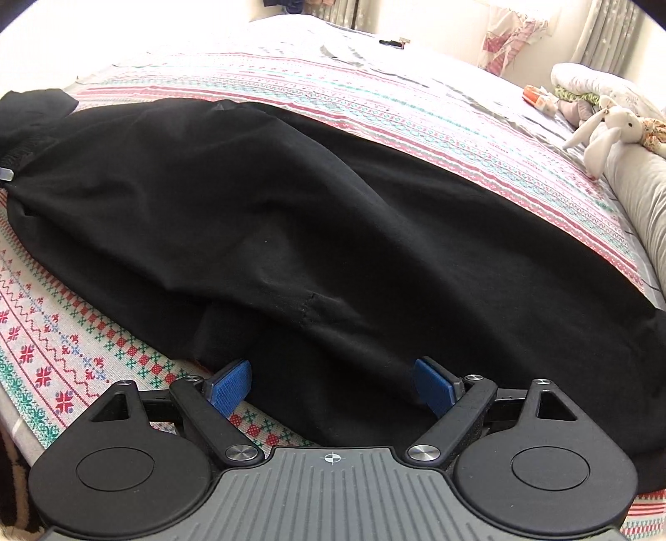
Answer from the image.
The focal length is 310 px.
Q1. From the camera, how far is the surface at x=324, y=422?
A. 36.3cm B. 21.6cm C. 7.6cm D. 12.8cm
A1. D

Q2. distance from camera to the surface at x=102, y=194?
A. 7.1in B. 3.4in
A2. A

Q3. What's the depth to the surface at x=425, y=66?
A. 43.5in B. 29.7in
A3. B

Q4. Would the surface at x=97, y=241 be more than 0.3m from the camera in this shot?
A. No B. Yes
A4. A

